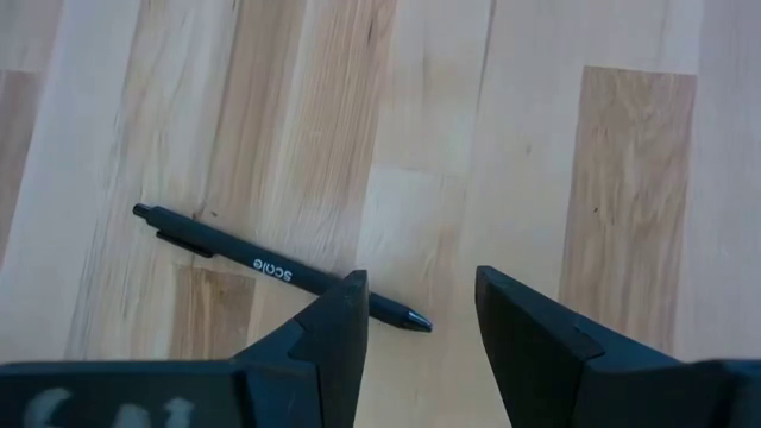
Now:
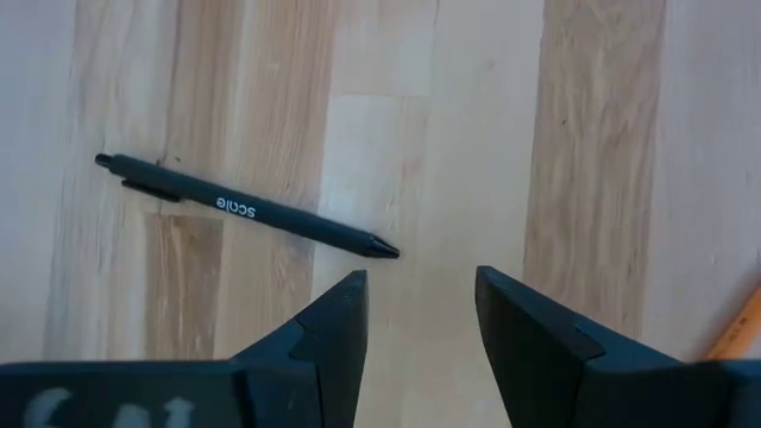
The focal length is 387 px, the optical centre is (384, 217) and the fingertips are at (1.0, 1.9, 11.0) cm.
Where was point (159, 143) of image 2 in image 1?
[198, 197]
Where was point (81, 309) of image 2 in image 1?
[100, 356]
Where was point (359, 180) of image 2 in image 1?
[396, 249]
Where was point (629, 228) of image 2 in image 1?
[657, 316]
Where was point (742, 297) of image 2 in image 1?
out of view
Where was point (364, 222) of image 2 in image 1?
[398, 292]
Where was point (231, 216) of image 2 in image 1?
[264, 276]
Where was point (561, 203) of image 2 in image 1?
[592, 287]
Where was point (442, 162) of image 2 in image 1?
[478, 238]
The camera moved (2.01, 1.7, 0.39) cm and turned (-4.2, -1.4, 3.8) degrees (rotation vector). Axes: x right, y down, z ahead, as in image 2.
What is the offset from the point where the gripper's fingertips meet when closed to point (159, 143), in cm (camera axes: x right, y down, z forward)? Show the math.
Match in image 1: (198, 197)
Lens distortion: small
With the camera's turn undone = (198, 197) rotated by (4.2, 1.4, -3.8) degrees = (207, 181)
Shift in x = 207 - 159 = 48 px
Pixels from centre = 207 - 384 = -177 px
Depth = (focal length * move right - pixels from centre * move ahead) / shift = (387 * 2.01 - (-177) * 0.39) / 48 = (777.87 - (-69.03)) / 48 = 846.9 / 48 = 17.6 cm
Right of the camera = (x - centre x) * depth / focal length = (159 - 384) * 17.6 / 387 = -10.2 cm
Down from the camera = (y - centre y) * depth / focal length = (143 - 217) * 17.6 / 387 = -3.4 cm
From the fingertips = (right, down, depth) - fingertips = (-10.2, -3.4, 17.6) - (1.0, 1.9, 11.0) = (-11.2, -5.3, 6.6) cm
Is that point where the fingertips would close? no
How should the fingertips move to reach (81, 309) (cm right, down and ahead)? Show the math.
Match in image 1: (100, 356)
Lens distortion: small
With the camera's turn undone = (100, 356) rotated by (4.2, 1.4, -3.8) degrees = (129, 340)
Shift in x = 129 - 81 = 48 px
Pixels from centre = 129 - 384 = -255 px
Depth = (focal length * move right - pixels from centre * move ahead) / shift = (387 * 2.01 - (-255) * 0.39) / 48 = (777.87 - (-99.45)) / 48 = 877.32 / 48 = 18.3 cm
Right of the camera ~ -14.5 cm
Down from the camera ~ 4.4 cm
From the fingertips = (right, down, depth) - fingertips = (-14.5, 4.4, 18.3) - (1.0, 1.9, 11.0) = (-15.5, 2.5, 7.3) cm
Is that point where the fingertips would close? no
